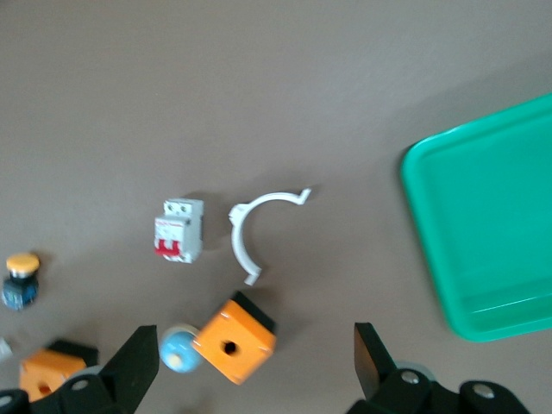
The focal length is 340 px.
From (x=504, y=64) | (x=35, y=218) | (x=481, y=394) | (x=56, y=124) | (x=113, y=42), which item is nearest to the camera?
(x=481, y=394)

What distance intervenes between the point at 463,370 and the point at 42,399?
0.506m

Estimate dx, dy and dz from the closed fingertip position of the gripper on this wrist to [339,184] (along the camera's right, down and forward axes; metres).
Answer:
(0.089, -0.090, 0.260)

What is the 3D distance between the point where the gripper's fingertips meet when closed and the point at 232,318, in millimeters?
270

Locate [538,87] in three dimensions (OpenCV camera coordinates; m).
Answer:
(0.291, -0.135, 0.370)

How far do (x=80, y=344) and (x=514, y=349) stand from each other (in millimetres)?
642

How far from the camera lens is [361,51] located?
0.388 m

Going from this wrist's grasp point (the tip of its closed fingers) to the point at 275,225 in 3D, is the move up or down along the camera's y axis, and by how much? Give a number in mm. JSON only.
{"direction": "up", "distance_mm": 37}

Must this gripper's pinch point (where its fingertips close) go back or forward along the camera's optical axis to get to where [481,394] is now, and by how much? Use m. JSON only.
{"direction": "back", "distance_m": 0.070}

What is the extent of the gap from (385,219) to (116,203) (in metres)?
0.372

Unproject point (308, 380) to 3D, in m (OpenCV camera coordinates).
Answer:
(0.045, 0.256, 0.493)

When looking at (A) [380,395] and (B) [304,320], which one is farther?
(B) [304,320]

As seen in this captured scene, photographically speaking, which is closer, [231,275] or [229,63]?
[229,63]

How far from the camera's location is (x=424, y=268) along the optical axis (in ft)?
1.413

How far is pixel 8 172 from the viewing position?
0.491 meters

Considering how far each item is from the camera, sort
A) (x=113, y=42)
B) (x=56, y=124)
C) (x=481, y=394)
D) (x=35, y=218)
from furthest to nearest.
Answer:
(x=35, y=218) > (x=56, y=124) > (x=113, y=42) > (x=481, y=394)

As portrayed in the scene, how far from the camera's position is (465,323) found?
1.353ft

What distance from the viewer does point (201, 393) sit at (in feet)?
1.724

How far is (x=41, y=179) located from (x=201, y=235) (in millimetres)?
253

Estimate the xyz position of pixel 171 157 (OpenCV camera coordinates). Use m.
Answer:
(-0.144, -0.069, 0.449)

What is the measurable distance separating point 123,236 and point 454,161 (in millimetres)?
455

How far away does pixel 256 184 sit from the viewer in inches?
17.32

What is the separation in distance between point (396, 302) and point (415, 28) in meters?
0.337

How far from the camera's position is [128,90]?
438 mm

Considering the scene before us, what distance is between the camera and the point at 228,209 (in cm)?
45.3

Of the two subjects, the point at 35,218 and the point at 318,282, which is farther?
the point at 35,218

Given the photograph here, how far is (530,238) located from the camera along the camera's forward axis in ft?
1.321
